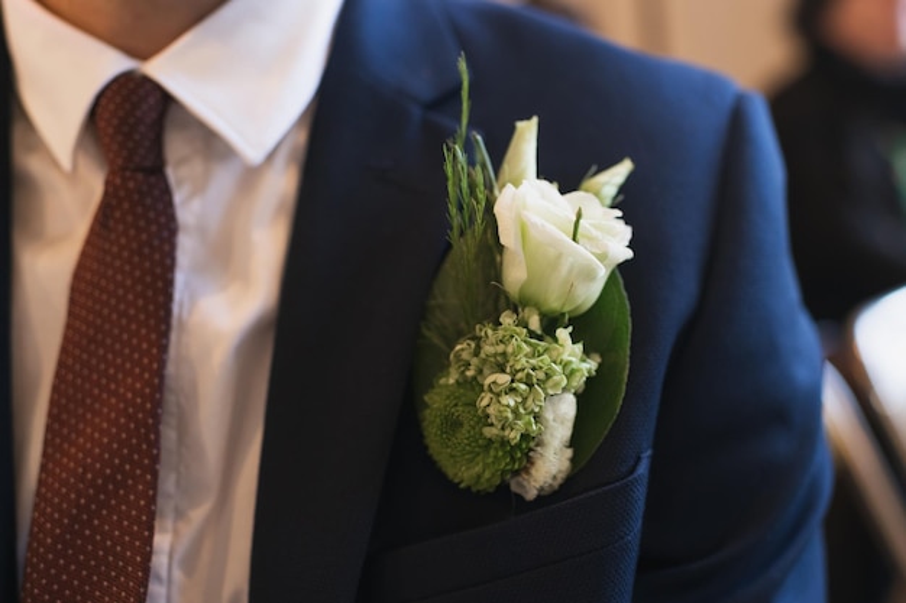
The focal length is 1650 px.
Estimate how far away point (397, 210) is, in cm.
56.7
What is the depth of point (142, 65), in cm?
58.5
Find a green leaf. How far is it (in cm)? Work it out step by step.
Location: (611, 369)
Opposite edges: (579, 469), (615, 271)
Span in pixels = √((615 - 579)² + (469 - 271)²) = 201 px
Real span ≈ 6.3 cm
Distance = focal length · real span / span in pixels = 1650 · 6.3 / 201 = 51.7 cm
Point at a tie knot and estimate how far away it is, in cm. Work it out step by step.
Location: (132, 122)
Opposite edges: (129, 73), (133, 168)
Span in pixels = √((133 - 129)² + (168 - 73)²) = 95 px
Real span ≈ 3.3 cm
Distance = focal length · real span / span in pixels = 1650 · 3.3 / 95 = 57.3 cm
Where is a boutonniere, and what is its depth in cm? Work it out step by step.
Location: (524, 318)
Opposite edges: (515, 492), (533, 119)
Span in pixels = √((533 - 515)² + (492 - 119)²) = 373 px
Real span ≈ 11.4 cm
Distance = focal length · real span / span in pixels = 1650 · 11.4 / 373 = 50.4 cm
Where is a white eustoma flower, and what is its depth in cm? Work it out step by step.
Location: (557, 246)
Opposite edges: (502, 190), (601, 289)
Span in pixels = √((601 - 502)² + (289 - 190)²) = 140 px
Real span ≈ 4.1 cm
Distance = focal length · real span / span in pixels = 1650 · 4.1 / 140 = 48.3 cm
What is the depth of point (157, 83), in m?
0.580
